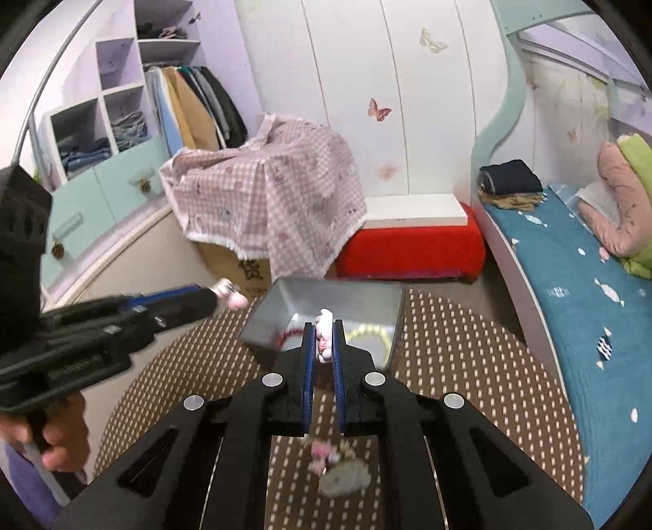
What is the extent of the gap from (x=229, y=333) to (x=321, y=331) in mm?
230

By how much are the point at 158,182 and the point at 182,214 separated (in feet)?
0.67

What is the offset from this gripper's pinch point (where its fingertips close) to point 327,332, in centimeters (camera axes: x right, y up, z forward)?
(0.2, 0.3, 0.7)

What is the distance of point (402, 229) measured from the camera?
1120 millimetres

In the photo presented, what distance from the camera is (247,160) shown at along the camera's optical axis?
711mm

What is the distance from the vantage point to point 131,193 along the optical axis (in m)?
0.71

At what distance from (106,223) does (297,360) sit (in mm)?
924

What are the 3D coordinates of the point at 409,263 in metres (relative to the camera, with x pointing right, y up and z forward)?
(0.439, 0.040, 1.202)

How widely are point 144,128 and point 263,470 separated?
1.22 meters

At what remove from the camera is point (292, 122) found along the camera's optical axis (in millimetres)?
1105

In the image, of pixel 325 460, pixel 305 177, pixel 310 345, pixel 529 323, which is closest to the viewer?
pixel 310 345

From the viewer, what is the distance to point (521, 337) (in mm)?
855

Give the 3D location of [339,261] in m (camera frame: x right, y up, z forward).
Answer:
(0.095, 0.051, 1.281)

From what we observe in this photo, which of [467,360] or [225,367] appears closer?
[467,360]

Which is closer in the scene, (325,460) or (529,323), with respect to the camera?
(325,460)

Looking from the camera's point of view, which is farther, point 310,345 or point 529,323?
point 529,323

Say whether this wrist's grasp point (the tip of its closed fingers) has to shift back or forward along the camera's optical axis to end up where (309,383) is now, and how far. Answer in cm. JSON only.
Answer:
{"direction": "back", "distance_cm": 5.1}

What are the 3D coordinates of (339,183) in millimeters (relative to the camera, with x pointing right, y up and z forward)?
(81, 388, 1068)

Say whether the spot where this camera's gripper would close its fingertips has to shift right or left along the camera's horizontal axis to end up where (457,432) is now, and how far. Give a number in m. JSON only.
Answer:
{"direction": "right", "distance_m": 0.037}

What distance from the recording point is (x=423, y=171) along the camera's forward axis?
1.23 metres

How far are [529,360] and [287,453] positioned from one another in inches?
10.23

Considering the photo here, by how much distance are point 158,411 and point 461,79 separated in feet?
5.17

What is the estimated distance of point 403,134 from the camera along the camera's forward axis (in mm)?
1128

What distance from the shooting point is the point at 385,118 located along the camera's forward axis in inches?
43.26

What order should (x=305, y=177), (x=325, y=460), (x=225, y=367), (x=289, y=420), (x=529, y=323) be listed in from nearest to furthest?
(x=289, y=420)
(x=325, y=460)
(x=225, y=367)
(x=529, y=323)
(x=305, y=177)

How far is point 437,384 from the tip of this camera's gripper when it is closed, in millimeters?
153

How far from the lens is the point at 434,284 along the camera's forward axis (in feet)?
4.16
